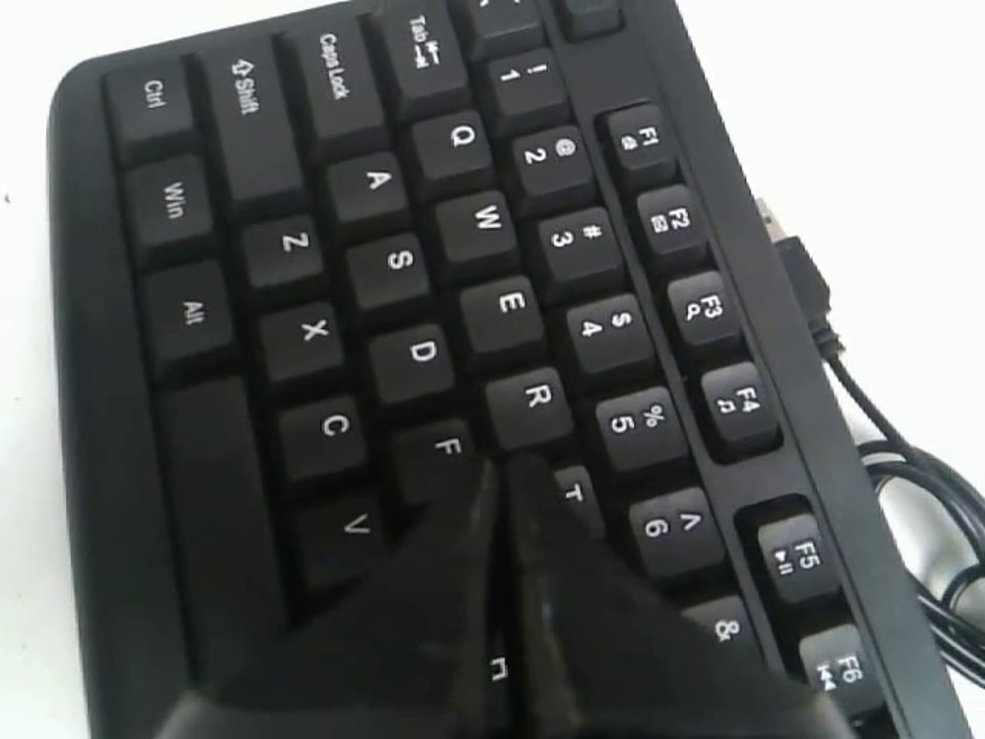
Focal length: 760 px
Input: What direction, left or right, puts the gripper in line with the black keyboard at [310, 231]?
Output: left
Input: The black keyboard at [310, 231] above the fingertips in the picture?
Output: yes
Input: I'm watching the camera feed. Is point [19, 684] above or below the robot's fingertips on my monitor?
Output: below
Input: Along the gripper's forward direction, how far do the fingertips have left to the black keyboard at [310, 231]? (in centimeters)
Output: 4.7 cm
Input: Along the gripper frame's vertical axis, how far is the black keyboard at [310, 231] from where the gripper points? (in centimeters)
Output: 4.1 cm up
